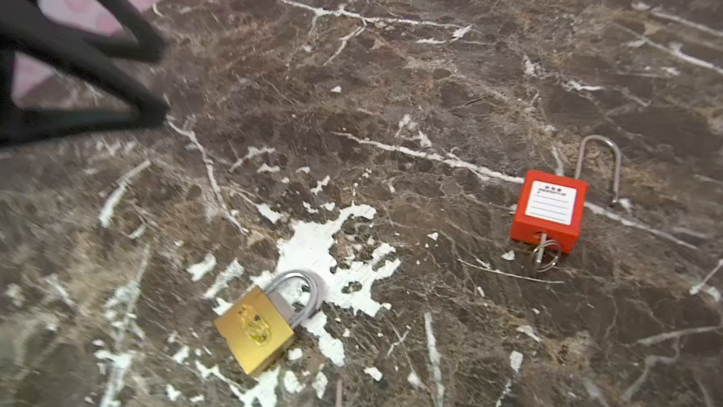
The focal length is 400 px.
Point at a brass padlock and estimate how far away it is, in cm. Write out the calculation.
Position in the image: (256, 330)
Opposite edges: (250, 290), (293, 340)
Span in pixels = sqrt((293 - 250)^2 + (340 - 290)^2) = 66 px
Physical span: about 4.6 cm
Depth = focal length * physical span / span in pixels = 400 * 4.6 / 66 = 27.9 cm
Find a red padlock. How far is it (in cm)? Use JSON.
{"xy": [549, 211], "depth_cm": 26.4}
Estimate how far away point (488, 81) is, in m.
0.370
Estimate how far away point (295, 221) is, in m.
0.327
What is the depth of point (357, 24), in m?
0.459
